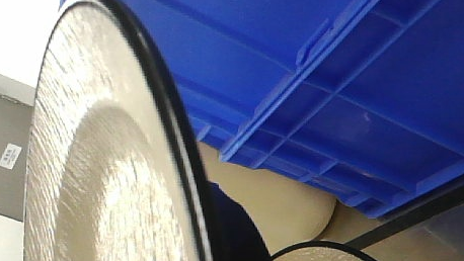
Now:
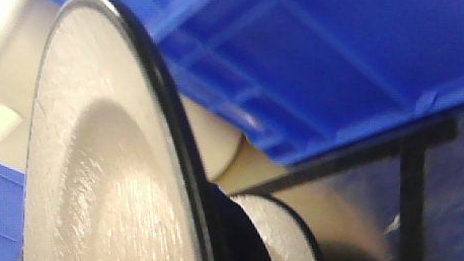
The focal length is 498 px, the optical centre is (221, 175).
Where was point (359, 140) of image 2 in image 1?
[437, 188]
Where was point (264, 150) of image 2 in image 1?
[356, 207]
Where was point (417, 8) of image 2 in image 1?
[451, 83]
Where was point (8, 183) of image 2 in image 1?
hidden
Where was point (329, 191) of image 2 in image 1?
[418, 237]
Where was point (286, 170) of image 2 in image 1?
[379, 222]
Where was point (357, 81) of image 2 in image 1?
[419, 142]
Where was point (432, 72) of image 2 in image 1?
out of view
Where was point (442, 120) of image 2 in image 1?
out of view
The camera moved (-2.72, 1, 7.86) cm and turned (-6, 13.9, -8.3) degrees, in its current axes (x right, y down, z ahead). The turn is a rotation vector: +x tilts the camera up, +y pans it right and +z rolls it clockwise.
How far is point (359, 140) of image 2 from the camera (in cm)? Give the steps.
Match in image 1: (437, 188)
Lens distortion: small
With the camera's turn undone = (437, 188) rotated by (6, -13.9, 8.3) degrees = (305, 157)
Disparity in x = 305 − 359 = -54 px
Pixels from centre = 305 − 221 = 84 px
Depth = (focal length × move right − pixels from centre × move ahead) ÷ disparity = (498 × (-2.72) − 84 × 7.86) ÷ (-54) = (-1354.56 − 660.24) ÷ (-54) = -2014.8 ÷ (-54) = 37.3 cm
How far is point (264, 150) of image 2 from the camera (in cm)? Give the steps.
Match in image 1: (356, 207)
Lens distortion: small
With the camera's turn undone = (356, 207) rotated by (6, -13.9, 8.3) degrees = (230, 164)
Disparity in x = 230 − 264 = -34 px
Pixels from centre = 230 − 221 = 9 px
Depth = (focal length × move right − pixels from centre × move ahead) ÷ disparity = (498 × (-2.72) − 9 × 7.86) ÷ (-34) = (-1354.56 − 70.74) ÷ (-34) = -1425.3 ÷ (-34) = 41.9 cm
